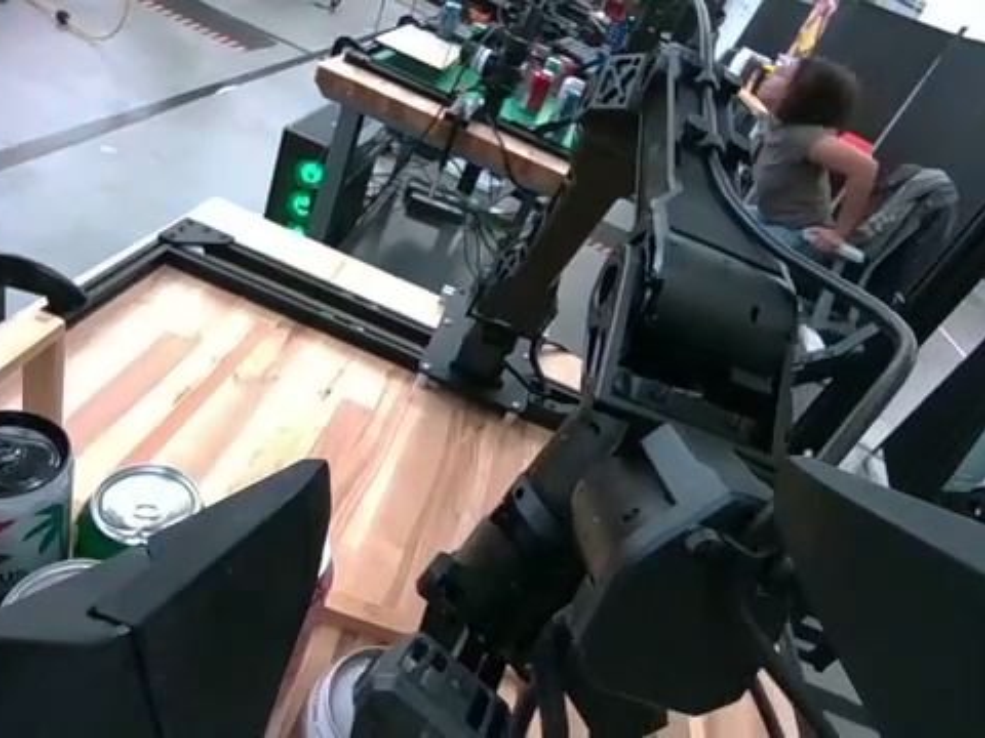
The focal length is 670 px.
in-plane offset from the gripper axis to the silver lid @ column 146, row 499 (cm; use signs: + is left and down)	[+19.9, +12.8]
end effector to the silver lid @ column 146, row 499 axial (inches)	8.3
